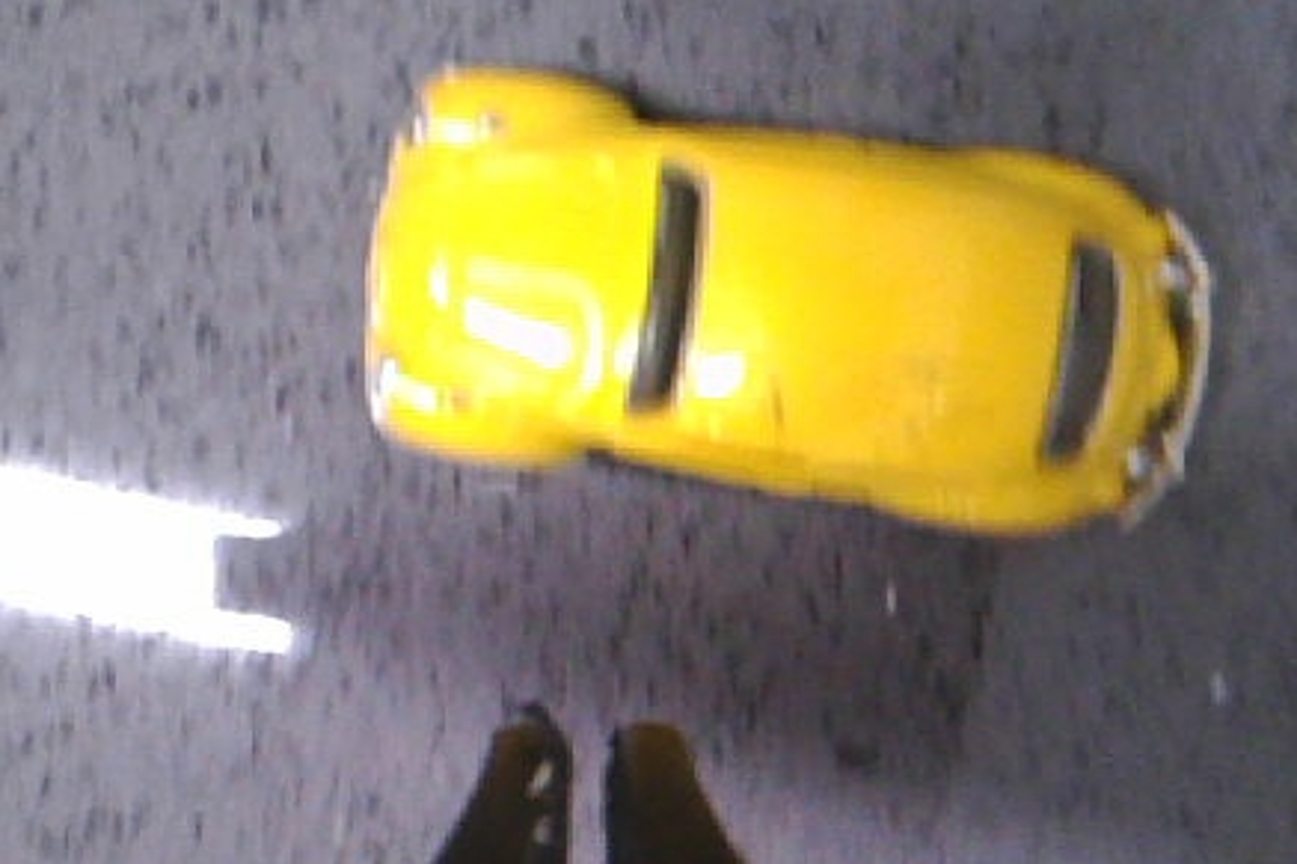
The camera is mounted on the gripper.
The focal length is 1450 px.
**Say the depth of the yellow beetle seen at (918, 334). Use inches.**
Roughly 6.6 in.

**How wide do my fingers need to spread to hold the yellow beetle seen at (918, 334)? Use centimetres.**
The yellow beetle seen at (918, 334): about 4.3 cm.

